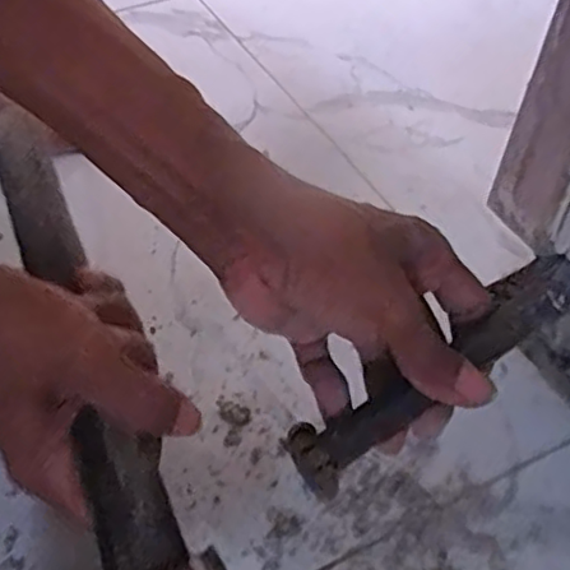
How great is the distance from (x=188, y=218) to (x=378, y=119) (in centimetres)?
31.7

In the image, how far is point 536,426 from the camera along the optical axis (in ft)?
1.350

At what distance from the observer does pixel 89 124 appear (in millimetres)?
293

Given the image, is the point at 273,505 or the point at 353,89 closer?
the point at 273,505

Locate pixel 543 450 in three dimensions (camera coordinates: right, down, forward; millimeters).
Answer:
(125, 77, 405)

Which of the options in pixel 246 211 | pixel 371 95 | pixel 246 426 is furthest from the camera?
pixel 371 95

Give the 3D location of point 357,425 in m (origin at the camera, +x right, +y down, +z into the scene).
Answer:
(0.028, 0.055, 0.328)

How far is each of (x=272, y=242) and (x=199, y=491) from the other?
154 millimetres

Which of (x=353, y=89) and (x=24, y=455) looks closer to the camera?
(x=24, y=455)

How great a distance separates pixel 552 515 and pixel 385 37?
1.398ft

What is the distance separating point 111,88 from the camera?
29.2 cm

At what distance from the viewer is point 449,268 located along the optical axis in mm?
338

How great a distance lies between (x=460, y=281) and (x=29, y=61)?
213 millimetres

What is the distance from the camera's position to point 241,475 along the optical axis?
1.273ft

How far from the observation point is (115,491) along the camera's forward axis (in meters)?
0.312

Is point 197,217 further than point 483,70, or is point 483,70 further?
point 483,70

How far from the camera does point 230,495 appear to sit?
14.98 inches

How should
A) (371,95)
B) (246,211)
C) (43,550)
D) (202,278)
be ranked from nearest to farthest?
(246,211) < (43,550) < (202,278) < (371,95)

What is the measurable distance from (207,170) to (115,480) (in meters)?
0.133

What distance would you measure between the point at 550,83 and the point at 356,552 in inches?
8.95

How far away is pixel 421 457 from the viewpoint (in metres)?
0.398

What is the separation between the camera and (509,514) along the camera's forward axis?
386 millimetres

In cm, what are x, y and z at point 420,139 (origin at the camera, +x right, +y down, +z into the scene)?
(10.2, -11.3, 56.6)
